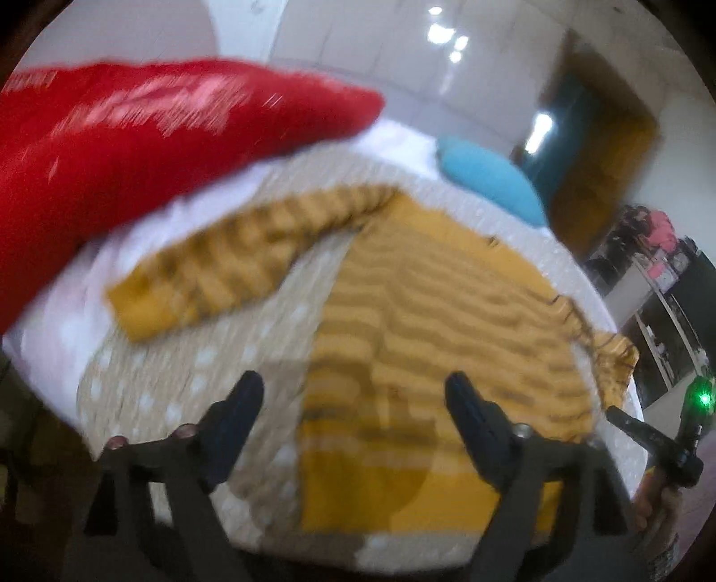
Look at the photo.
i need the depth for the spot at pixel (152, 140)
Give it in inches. Approx. 8.8 in.
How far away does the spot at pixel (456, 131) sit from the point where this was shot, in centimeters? Approx. 173.7 cm.
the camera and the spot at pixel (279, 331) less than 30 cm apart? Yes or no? Yes.
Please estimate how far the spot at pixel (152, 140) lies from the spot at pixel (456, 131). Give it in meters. Approx. 2.131 m.
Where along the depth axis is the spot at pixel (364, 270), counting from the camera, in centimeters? Approx. 32.1 cm.
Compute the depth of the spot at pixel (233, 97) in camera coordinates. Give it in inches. Approx. 12.5 in.
